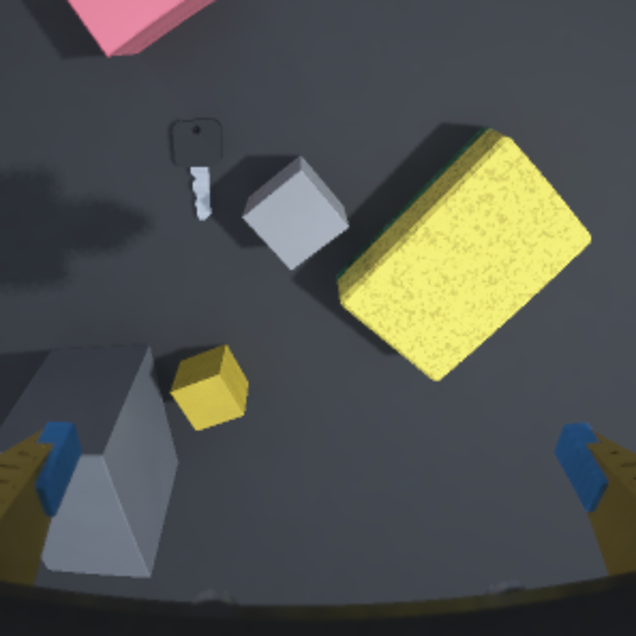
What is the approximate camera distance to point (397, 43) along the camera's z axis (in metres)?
0.22

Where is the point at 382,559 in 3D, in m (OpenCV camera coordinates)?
(0.050, 0.183, 0.387)

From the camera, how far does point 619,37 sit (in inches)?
8.59

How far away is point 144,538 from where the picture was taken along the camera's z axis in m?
0.25

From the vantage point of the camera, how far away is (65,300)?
0.28 metres

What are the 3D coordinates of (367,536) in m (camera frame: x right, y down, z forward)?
(0.037, 0.157, 0.372)

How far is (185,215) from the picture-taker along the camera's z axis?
25.8 cm

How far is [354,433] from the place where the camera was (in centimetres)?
32.5

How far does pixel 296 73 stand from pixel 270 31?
0.075ft

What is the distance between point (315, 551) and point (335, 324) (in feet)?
0.63

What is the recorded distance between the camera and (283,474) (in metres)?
0.34

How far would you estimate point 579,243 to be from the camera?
23.8 centimetres

